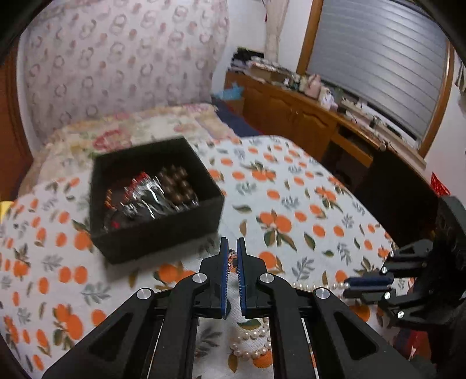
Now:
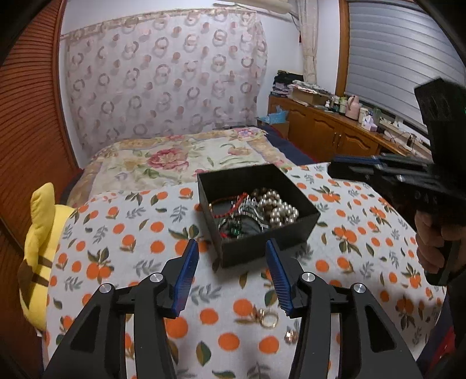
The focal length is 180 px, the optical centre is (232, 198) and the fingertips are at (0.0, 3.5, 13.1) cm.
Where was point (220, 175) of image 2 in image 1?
[120, 155]
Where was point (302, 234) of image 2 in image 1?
[210, 222]
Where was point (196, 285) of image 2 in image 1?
[88, 283]
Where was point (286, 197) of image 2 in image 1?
[193, 176]
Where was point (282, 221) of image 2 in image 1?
[188, 205]
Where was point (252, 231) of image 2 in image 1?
[147, 220]
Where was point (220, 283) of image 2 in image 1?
[109, 281]
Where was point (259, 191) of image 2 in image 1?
[167, 170]
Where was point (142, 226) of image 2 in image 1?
[52, 217]
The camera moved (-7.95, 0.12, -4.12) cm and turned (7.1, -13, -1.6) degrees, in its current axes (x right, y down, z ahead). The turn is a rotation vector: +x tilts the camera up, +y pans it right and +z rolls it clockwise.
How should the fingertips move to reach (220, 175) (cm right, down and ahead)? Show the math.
Same point in image 1: (120, 155)
Lens distortion: too large to triangulate
Depth by eye ≈ 26.9 cm
Right of the camera = (x − centre x) × depth ÷ focal length = (220 − 232) × 26.9 ÷ 180 = -1.8 cm
Down from the camera = (y − centre y) × depth ÷ focal length = (175 − 198) × 26.9 ÷ 180 = -3.4 cm
Offset = (right, down, depth) − fingertips = (-1.8, -3.4, 26.9) − (0.0, 3.5, 13.1) = (-1.8, -6.9, 13.8) cm
If I closed now, would that point be between the fingertips? no
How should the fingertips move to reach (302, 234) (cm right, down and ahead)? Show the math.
Same point in image 1: (210, 222)
Lens distortion: too large to triangulate
Depth by eye ≈ 21.9 cm
Right of the camera ≈ 9.2 cm
Down from the camera ≈ 4.7 cm
Offset = (right, down, depth) − fingertips = (9.2, 4.7, 21.9) − (0.0, 3.5, 13.1) = (9.2, 1.2, 8.8) cm
If I closed now, would that point be between the fingertips? no
